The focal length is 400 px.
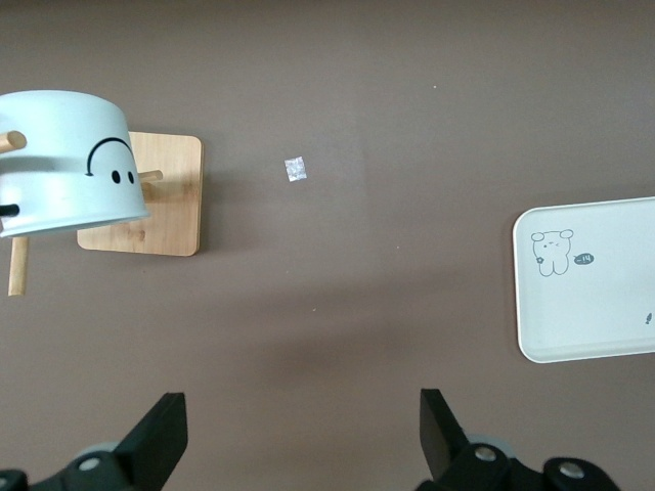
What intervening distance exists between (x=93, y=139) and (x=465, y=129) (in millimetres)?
444

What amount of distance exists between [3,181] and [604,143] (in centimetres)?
65.8

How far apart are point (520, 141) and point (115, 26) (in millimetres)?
561

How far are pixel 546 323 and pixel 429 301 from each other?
16.8 cm

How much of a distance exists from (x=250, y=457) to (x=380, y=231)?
0.37m

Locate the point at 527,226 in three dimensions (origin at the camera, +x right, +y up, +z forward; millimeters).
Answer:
(271, 32, 544)

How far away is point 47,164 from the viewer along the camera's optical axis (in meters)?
0.25

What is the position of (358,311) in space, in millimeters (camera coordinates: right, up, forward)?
(39, -86, 553)

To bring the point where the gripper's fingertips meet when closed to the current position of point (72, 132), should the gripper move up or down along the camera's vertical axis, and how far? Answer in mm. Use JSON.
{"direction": "up", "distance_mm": 139}

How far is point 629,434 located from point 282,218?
591 millimetres

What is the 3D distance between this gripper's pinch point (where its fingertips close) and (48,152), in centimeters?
22.6

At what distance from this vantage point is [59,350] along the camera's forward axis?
0.55 m

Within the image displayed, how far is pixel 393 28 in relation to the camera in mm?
521

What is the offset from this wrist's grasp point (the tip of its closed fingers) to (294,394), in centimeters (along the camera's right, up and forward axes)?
(-4.2, -14.3, 39.7)

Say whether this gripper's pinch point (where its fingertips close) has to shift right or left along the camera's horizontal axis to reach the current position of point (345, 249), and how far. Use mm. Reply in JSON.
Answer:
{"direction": "right", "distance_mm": 30}

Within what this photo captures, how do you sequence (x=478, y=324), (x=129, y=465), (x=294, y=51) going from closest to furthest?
(x=129, y=465) < (x=294, y=51) < (x=478, y=324)

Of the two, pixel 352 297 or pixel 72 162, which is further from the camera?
pixel 352 297

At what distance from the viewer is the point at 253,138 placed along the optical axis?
53.1 cm

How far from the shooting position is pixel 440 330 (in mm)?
557

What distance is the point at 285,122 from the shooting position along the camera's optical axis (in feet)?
1.74

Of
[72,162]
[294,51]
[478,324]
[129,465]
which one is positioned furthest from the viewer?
[478,324]

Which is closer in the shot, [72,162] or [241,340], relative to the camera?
[72,162]

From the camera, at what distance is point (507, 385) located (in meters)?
0.56

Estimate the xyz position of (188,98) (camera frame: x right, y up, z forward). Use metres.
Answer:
(-0.189, 0.202, 0.526)

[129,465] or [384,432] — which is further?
[384,432]

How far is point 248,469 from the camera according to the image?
0.57 meters

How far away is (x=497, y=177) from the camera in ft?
1.77
